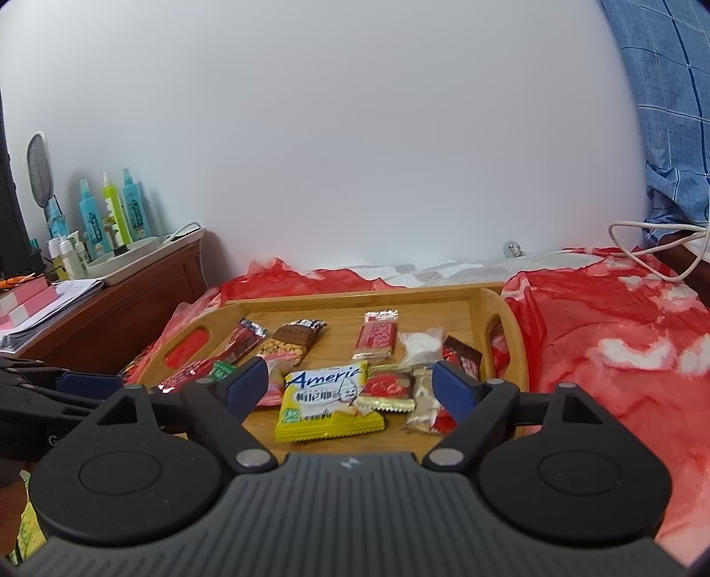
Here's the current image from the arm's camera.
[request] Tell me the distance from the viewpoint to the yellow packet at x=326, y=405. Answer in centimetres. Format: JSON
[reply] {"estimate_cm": 23.0}
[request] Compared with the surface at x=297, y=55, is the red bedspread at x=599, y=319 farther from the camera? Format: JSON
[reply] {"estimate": false}
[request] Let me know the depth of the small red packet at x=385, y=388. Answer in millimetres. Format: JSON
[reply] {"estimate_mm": 234}
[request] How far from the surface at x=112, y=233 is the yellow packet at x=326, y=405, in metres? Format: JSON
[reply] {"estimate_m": 0.684}
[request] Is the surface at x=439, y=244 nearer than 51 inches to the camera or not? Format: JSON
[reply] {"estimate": true}
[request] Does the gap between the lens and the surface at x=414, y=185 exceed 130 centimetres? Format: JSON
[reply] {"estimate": false}
